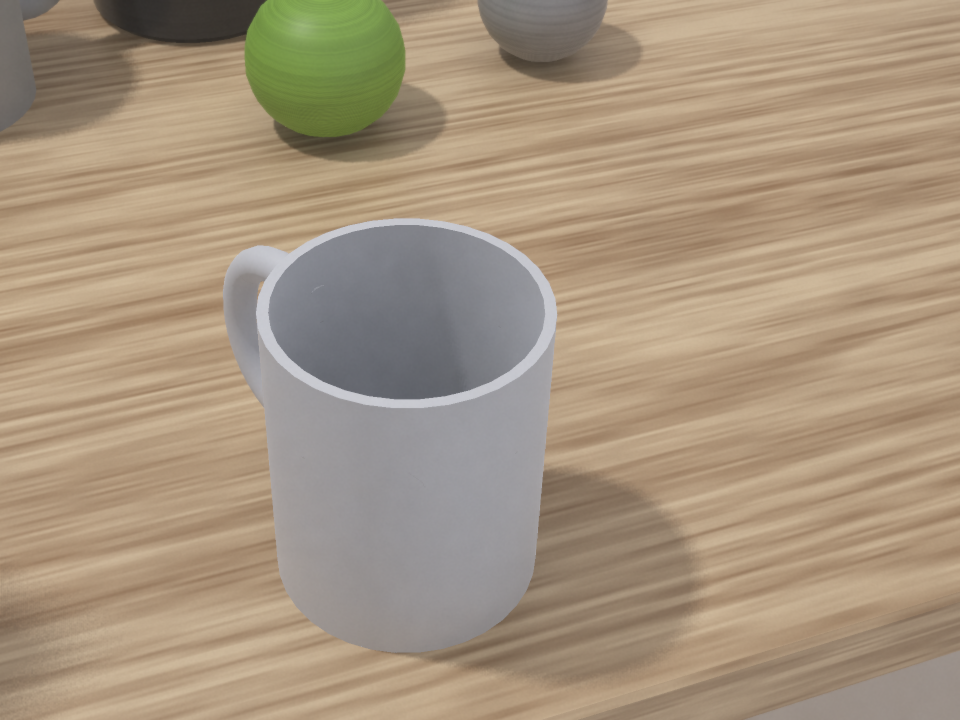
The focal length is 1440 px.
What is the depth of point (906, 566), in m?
0.42
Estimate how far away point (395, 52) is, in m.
0.56
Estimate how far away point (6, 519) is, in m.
0.43
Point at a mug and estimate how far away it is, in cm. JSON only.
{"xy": [399, 476], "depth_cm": 34.9}
